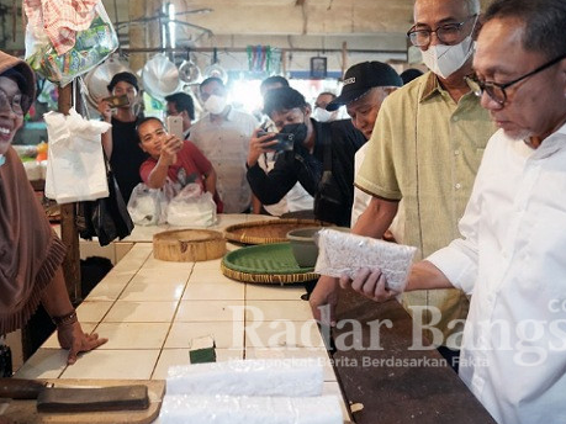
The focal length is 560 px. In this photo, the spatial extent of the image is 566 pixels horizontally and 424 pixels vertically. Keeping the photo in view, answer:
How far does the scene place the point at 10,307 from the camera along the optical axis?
69.9 inches

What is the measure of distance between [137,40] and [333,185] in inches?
201

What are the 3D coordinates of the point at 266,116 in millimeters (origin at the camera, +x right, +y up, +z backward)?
(-116, 694, -4055)

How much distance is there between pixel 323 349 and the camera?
1860 mm

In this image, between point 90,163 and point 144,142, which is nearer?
point 90,163

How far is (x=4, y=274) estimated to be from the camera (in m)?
1.76

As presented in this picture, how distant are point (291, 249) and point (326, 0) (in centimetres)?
940

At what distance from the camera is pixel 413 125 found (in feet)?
7.14

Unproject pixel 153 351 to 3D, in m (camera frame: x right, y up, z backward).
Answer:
(-0.43, -0.47, -1.89)

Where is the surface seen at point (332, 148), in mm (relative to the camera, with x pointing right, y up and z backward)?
(315, 406, -3567)

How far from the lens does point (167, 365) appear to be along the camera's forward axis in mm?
1787

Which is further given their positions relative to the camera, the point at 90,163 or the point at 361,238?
the point at 90,163

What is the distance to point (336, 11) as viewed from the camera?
11.7m

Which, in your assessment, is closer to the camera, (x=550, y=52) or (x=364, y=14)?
(x=550, y=52)

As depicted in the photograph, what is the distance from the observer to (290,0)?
11.0 m

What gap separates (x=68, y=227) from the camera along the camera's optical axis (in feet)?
8.83

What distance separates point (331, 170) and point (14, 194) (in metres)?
2.04

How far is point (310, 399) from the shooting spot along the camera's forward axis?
116cm

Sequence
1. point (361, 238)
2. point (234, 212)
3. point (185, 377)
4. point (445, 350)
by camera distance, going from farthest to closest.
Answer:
point (234, 212), point (445, 350), point (361, 238), point (185, 377)

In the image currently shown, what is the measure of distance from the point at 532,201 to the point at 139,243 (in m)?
2.40

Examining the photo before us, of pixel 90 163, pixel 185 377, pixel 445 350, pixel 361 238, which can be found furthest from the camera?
pixel 90 163

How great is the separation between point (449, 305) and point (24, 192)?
161 cm

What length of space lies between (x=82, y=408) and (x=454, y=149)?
1.53 metres
